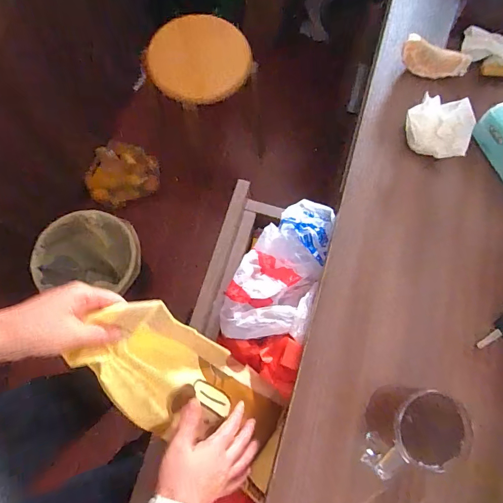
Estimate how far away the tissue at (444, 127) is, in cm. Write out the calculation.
Opposite edges: (404, 126), (475, 126)
True size ≈ 9.9 cm
Size in pixels = 475 - 404 = 71 px
Focal length ≈ 390 px
Depth = focal length * true size / size in pixels = 390 * 9.9 / 71 = 54.4 cm
